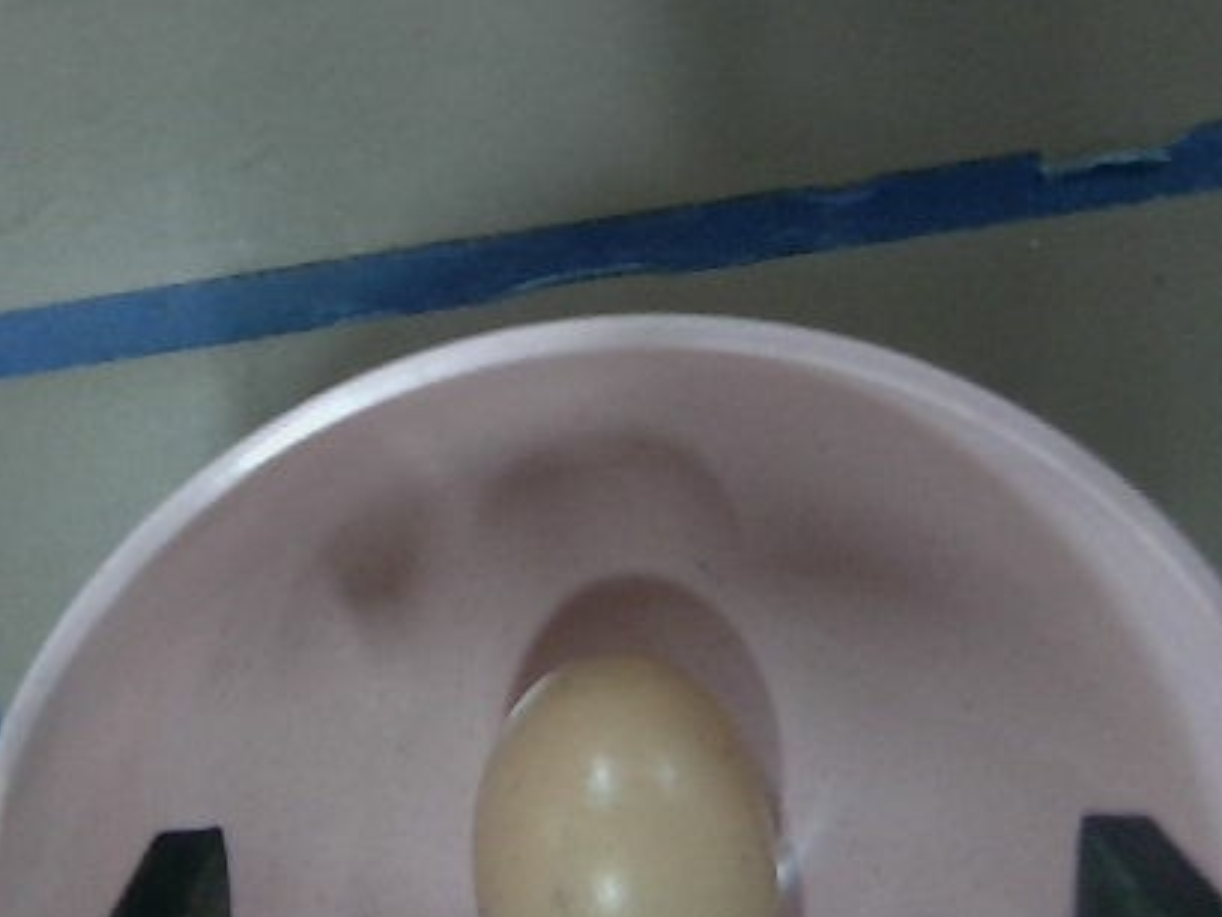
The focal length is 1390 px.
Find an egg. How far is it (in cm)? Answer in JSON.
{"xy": [622, 849], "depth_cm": 18.1}
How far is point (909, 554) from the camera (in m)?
0.185
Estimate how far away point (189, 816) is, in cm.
18.5
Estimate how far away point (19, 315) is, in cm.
20.6
